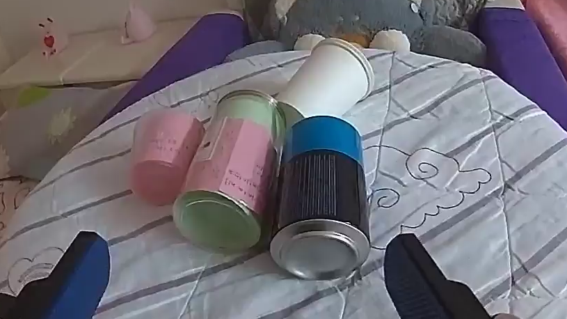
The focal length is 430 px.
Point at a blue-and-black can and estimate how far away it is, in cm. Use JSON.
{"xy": [320, 236], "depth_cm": 25.0}
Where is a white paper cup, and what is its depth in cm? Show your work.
Position in the image: (335, 76)
Edge pixels: (304, 61), (344, 113)
Size in the image = √((344 - 304)² + (113 - 61)²) = 66 px
Actual size ≈ 6.4 cm
Depth = focal length · actual size / size in the image = 430 · 6.4 / 66 = 41.7 cm
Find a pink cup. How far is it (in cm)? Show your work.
Position in the image: (169, 136)
Edge pixels: (141, 198), (178, 111)
Size in the image = √((178 - 141)² + (198 - 111)²) = 95 px
Actual size ≈ 8.6 cm
Depth = focal length · actual size / size in the image = 430 · 8.6 / 95 = 38.9 cm
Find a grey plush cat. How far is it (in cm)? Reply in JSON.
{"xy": [382, 7], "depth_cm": 92.8}
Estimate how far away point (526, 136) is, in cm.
33.6
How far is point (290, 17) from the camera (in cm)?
103.7
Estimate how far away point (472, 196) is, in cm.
30.2
